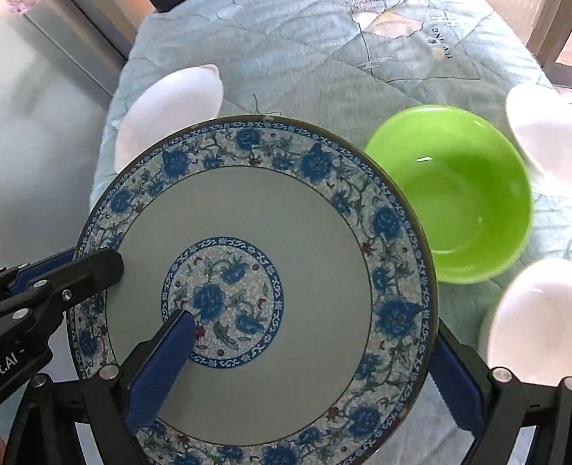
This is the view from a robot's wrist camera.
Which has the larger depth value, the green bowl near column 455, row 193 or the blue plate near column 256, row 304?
The green bowl.

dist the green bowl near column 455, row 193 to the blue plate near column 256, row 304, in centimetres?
17.9cm.

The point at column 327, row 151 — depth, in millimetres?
128mm.

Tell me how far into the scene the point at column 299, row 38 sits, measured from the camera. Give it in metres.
0.299m.

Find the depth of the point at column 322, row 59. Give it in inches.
11.0in.

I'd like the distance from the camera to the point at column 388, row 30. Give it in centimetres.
27.0cm.

